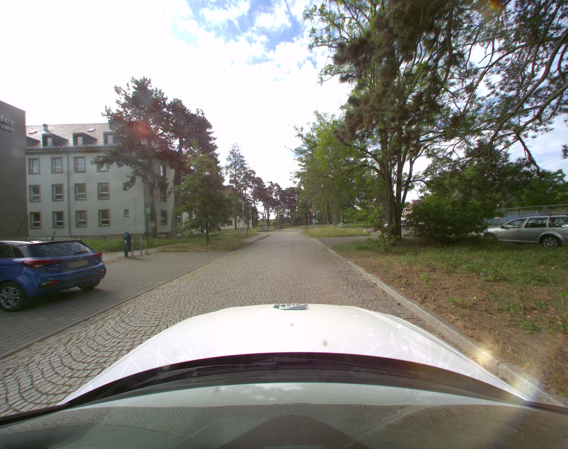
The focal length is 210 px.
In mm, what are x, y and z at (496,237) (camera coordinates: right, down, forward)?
(10124, 659, 10324)

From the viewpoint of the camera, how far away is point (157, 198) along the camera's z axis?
1180 inches

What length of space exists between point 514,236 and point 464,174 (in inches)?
182

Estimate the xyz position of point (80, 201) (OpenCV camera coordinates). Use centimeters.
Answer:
(-2664, -274, 2731)

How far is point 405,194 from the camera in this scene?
12.1m

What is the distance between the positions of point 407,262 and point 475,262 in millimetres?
1447

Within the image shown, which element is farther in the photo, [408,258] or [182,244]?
[182,244]

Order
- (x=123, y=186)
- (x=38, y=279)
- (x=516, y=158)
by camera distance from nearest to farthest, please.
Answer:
1. (x=38, y=279)
2. (x=516, y=158)
3. (x=123, y=186)

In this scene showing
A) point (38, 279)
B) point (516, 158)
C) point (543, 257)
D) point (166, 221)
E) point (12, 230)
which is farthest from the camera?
point (166, 221)

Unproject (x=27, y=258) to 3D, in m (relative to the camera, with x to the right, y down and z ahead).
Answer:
(-5.61, 0.75, 4.58)

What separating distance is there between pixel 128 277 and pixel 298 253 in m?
7.33

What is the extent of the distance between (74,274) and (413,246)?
1242 centimetres

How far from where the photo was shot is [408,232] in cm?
1094

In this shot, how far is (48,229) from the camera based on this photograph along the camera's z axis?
89.9 feet

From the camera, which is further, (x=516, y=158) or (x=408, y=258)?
(x=516, y=158)

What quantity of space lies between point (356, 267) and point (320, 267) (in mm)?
1221

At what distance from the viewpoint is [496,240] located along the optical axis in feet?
31.5

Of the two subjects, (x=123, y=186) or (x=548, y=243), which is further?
(x=123, y=186)

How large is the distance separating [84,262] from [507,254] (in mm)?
12194

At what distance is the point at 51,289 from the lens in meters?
4.63

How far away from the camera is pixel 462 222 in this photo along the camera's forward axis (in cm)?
916

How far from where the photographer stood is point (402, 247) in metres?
10.4

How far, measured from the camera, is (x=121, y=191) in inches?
1073
